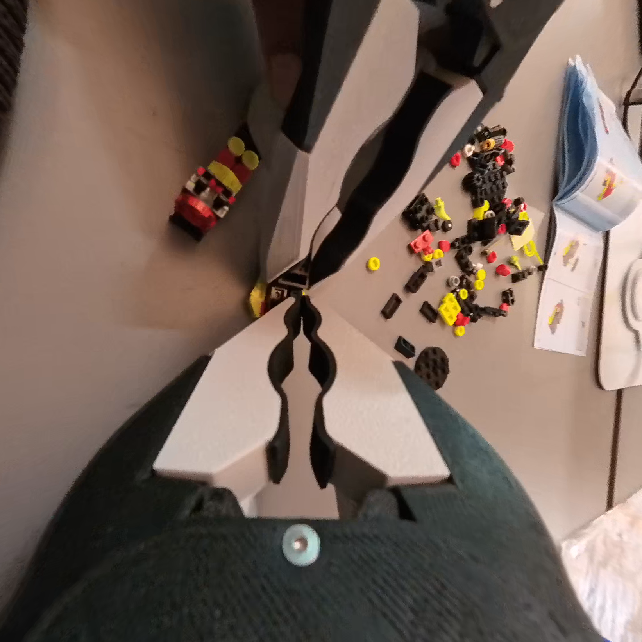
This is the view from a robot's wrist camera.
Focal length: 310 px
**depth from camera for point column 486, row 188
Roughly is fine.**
25 cm.

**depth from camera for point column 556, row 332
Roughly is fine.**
32 cm.

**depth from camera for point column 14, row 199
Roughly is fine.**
11 cm.

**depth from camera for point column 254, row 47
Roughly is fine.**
15 cm.

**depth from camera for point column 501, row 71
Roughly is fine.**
12 cm.

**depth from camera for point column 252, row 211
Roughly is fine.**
16 cm.

